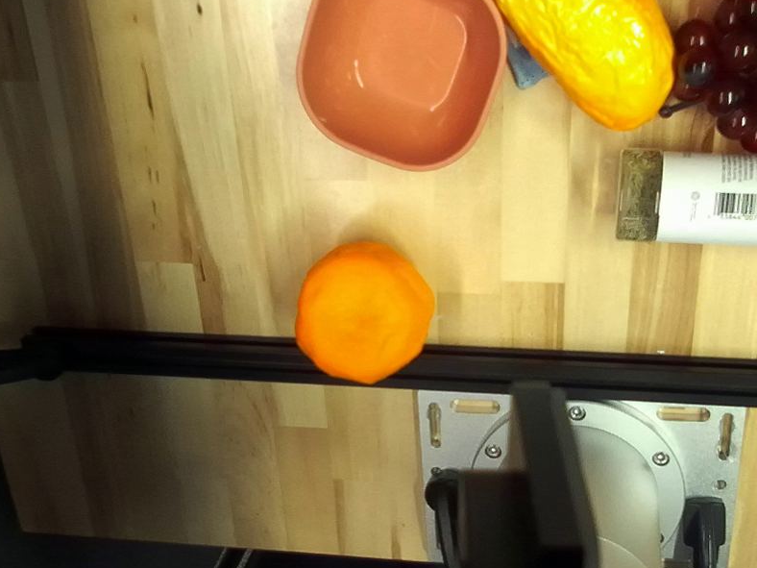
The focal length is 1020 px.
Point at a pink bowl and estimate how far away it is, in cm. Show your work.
Location: (405, 28)
Edge pixels: (305, 27), (494, 90)
Size in pixels = √((494 − 305)² + (90 − 27)²) = 199 px
Real size ≈ 9.5 cm
Distance from the camera = focal length × real size ÷ size in pixels = 1020 × 9.5 ÷ 199 = 48.7 cm
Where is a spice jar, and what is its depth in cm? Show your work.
Location: (699, 198)
Edge pixels: (732, 244), (737, 154)
Size in pixels = √((737 − 732)² + (244 − 154)²) = 90 px
Real size ≈ 4.1 cm
Distance from the camera = focal length × real size ÷ size in pixels = 1020 × 4.1 ÷ 90 = 46.5 cm
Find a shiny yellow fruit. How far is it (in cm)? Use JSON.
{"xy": [578, 7], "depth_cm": 43.7}
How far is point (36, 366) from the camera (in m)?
0.60
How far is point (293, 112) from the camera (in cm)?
53.2
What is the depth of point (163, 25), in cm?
52.0
